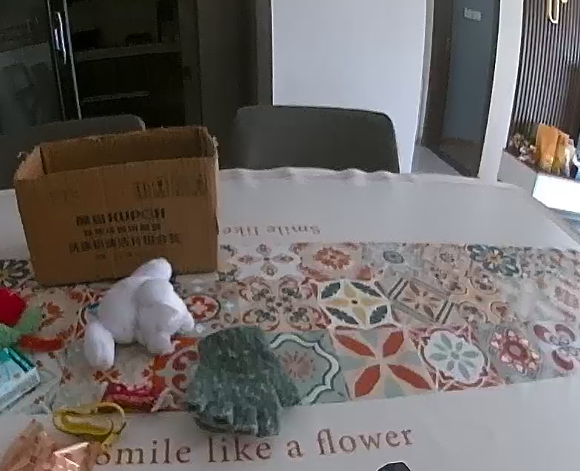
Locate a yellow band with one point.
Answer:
[89, 421]

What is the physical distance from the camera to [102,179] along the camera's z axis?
1.530ft

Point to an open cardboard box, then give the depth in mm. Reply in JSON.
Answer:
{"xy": [120, 207], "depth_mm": 487}

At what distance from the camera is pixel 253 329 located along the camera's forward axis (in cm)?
42.7

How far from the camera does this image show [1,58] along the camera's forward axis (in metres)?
1.430

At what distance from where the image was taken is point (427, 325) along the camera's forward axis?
508mm

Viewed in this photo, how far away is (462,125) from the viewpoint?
12.531 feet

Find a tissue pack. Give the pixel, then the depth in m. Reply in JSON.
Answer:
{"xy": [1, 390], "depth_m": 0.330}

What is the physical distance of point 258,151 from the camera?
3.064 feet

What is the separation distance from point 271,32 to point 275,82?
189 mm

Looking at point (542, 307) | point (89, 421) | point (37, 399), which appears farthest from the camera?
point (542, 307)

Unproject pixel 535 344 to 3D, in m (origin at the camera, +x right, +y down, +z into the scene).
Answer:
(0.312, 0.113, 0.500)

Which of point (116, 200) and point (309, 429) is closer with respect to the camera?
point (309, 429)

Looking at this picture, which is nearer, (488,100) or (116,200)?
(116,200)

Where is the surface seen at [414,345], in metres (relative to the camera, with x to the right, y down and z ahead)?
(0.138, 0.112, 0.476)

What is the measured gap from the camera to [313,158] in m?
0.960

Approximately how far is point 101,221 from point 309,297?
0.256m

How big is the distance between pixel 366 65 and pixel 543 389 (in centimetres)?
146.2

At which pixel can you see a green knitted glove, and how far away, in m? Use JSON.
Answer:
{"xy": [238, 381], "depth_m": 0.370}

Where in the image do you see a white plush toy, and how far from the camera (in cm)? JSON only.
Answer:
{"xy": [137, 314], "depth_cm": 41.7}

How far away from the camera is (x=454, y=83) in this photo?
3860mm

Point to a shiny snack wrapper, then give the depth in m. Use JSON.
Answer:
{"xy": [49, 469], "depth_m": 0.265}

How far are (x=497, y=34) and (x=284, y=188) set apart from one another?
2718 mm
